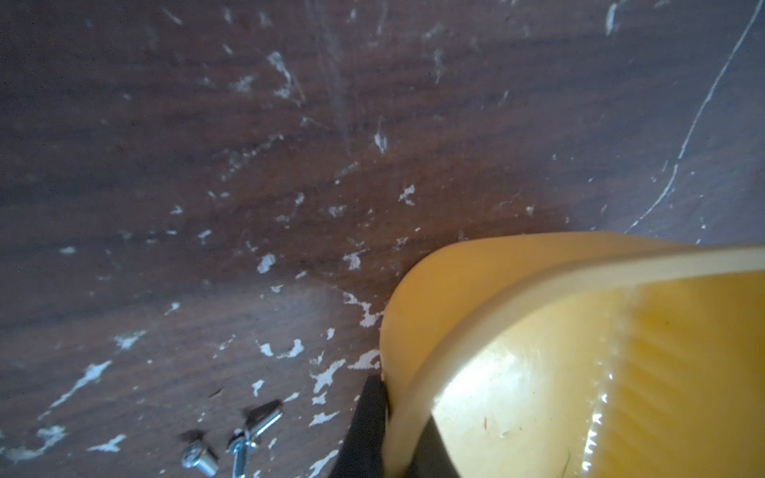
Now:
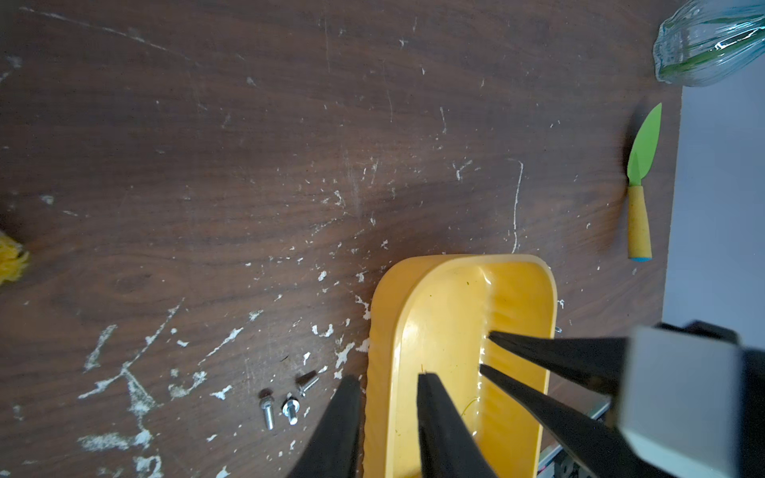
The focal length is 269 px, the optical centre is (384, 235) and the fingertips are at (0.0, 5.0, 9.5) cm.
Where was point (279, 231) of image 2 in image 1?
[124, 170]
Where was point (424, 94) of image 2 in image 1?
out of view
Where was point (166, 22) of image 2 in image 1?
out of view
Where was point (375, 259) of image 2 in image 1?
[386, 225]
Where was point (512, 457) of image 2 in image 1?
out of view
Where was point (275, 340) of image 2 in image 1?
[189, 372]
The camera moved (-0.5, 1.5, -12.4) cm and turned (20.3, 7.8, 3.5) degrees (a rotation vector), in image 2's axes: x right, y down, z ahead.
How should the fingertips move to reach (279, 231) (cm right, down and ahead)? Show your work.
Match in image 1: (124, 170)
Lens distortion: small
Corrected for the turn = (124, 170) rotated by (-20.3, -7.8, -3.5) degrees = (45, 284)
Parallax in x = 45 − 279 = -234 px
Pixels from centre = 45 − 384 = -339 px
Depth = (focal length × move right − pixels from centre × move ahead) ÷ parallax = (269 × (-0.5) − (-339) × (-12.4)) ÷ (-234) = (-134.5 − 4203.6) ÷ (-234) = -4338.1 ÷ (-234) = 18.5 cm
Right of the camera = (x − centre x) × depth ÷ focal length = (279 − 384) × 18.5 ÷ 269 = -7.2 cm
Down from the camera = (y − centre y) × depth ÷ focal length = (231 − 235) × 18.5 ÷ 269 = -0.3 cm
From the fingertips = (right, down, depth) − fingertips = (-7.2, -0.3, 18.5) − (0.0, 5.0, 9.5) = (-7.2, -5.3, 9.0) cm
Would the fingertips close on that exact spot? no
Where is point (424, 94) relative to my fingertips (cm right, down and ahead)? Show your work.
Match in image 1: out of view, so can't triangulate
Depth by eye ≈ 22.5 cm
Right of the camera ≈ 3.3 cm
Down from the camera ≈ -11.1 cm
From the fingertips = (right, down, depth) − fingertips = (3.3, -11.1, 22.5) − (0.0, 5.0, 9.5) = (3.3, -16.1, 13.0) cm
Would the fingertips close on that exact spot? no
